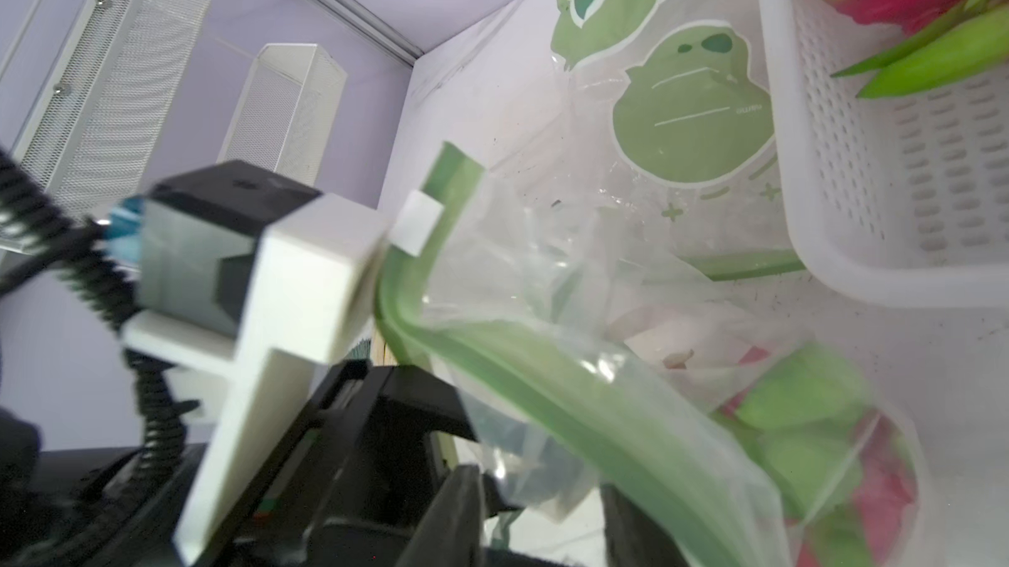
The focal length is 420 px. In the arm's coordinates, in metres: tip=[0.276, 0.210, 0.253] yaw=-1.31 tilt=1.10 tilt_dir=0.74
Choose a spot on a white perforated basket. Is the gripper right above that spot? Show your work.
White perforated basket: at (985, 190)
Spot straight below the gripper: (804, 474)
Gap right in the picture ≈ 0.121 m
Gap up in the picture ≈ 0.130 m
Picture right, in the arm's axes = (cos(yaw), sin(yaw)) = (cos(-1.31), sin(-1.31)) = (0.258, -0.966)
Picture up, in the arm's axes = (-sin(yaw), cos(yaw)) = (0.966, 0.258)
Move = gap right × picture right + gap up × picture up = 0.121 × (0.258, -0.966) + 0.130 × (0.966, 0.258) = (0.157, -0.083) m
New position = tip + move = (0.276, 0.210) + (0.157, -0.083) = (0.433, 0.127) m
Distance to move = √(0.157² + (-0.083)²) = 0.178 m
Lined up (within 0.02 m)? 0.178 ≥ 0.02, so no
